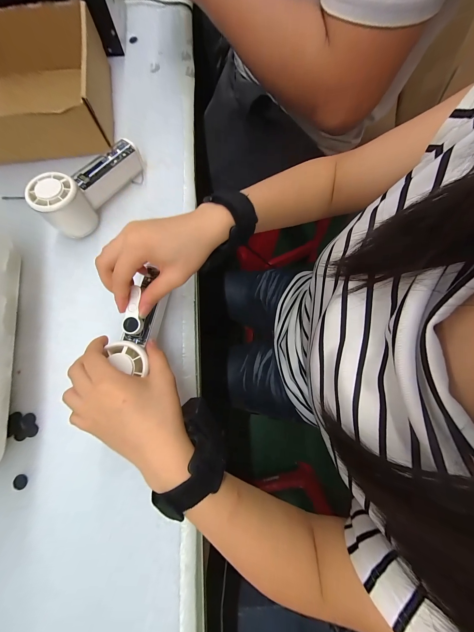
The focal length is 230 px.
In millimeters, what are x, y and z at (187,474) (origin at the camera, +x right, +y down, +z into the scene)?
(-38, 123, 176)

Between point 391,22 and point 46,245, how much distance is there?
44.9 cm

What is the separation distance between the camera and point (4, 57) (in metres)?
0.359

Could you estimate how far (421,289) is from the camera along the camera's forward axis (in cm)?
13.7

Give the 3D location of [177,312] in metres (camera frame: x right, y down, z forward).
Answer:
(-0.076, -0.004, 0.290)

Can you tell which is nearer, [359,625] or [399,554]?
[399,554]

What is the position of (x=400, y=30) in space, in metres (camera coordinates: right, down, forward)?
(0.161, -0.281, 0.223)

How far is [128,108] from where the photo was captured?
0.373 m

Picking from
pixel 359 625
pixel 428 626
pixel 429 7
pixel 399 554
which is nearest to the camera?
pixel 428 626

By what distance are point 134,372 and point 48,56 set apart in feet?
1.777

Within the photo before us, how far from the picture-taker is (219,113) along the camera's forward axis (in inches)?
16.57

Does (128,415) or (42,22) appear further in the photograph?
(42,22)

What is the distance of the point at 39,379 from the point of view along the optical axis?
280 mm

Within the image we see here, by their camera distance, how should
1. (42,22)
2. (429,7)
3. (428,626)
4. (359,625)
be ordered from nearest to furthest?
(428,626), (359,625), (429,7), (42,22)

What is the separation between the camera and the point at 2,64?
365 mm

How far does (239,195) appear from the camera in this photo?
0.224 m

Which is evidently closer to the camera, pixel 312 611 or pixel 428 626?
pixel 428 626

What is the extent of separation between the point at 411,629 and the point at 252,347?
1.421ft

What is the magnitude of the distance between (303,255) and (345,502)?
34.22 inches

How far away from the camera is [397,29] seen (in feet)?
0.727

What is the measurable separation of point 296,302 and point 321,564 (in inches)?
12.88

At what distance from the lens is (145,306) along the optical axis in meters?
0.232

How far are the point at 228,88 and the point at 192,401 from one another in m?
0.593
